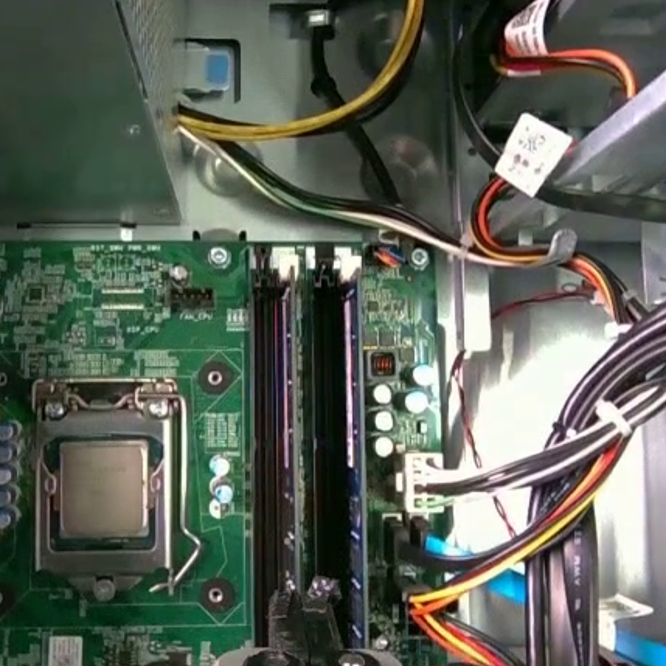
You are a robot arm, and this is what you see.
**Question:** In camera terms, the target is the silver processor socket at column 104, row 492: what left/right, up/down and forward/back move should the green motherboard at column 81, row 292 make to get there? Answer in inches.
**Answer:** Right 0.4 in; down 2.7 in; back 0.5 in.

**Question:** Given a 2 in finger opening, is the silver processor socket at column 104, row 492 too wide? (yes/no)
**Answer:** No.

